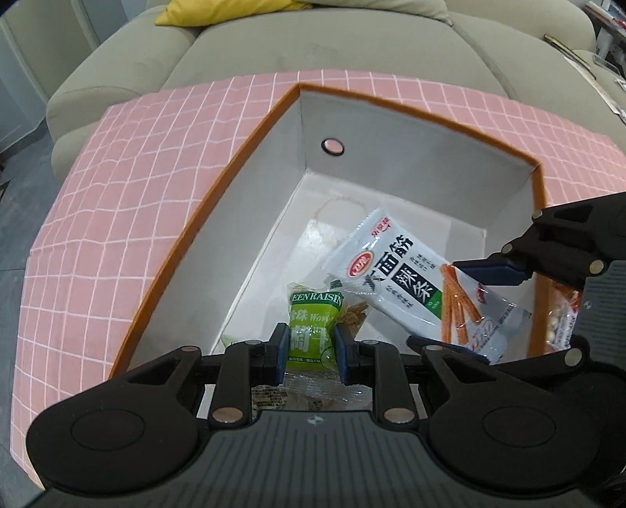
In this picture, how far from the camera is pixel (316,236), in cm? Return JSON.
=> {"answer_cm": 27.3}
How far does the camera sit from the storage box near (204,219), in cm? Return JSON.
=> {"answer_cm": 16.2}
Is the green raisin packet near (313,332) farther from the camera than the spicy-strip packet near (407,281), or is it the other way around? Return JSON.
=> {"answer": "spicy-strip packet"}
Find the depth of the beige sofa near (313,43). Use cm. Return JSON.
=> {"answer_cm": 44.6}
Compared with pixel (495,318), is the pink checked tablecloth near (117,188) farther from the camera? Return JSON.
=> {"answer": true}
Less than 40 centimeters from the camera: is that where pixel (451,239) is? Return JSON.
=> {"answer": true}
